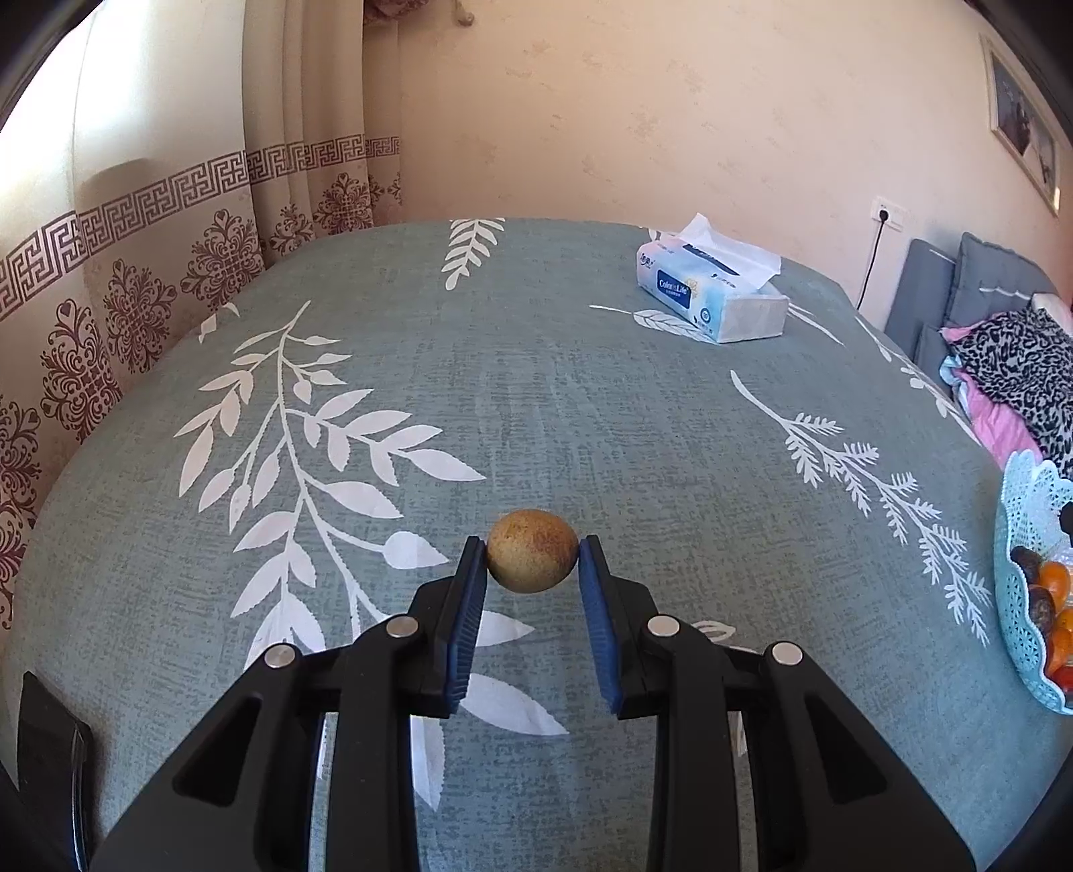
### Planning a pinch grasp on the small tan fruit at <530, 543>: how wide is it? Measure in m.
It's about 0.03 m across.

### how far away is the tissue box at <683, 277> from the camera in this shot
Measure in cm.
31 cm from the camera.

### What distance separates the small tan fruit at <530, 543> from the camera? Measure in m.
0.11 m.

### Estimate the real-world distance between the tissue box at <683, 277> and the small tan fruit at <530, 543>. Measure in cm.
Approximately 29 cm.

